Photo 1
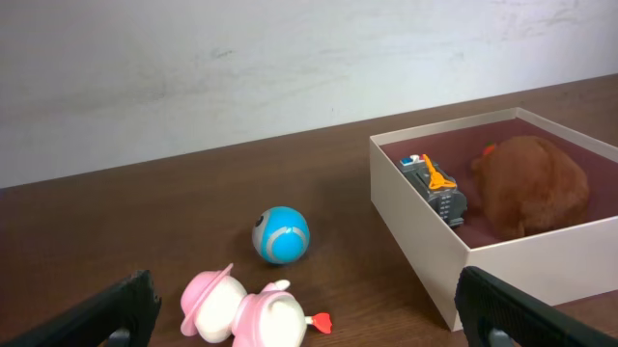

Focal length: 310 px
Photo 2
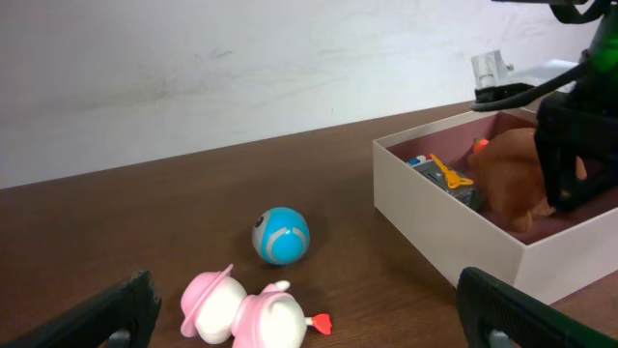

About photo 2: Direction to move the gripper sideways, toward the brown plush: right.
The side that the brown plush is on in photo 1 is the right.
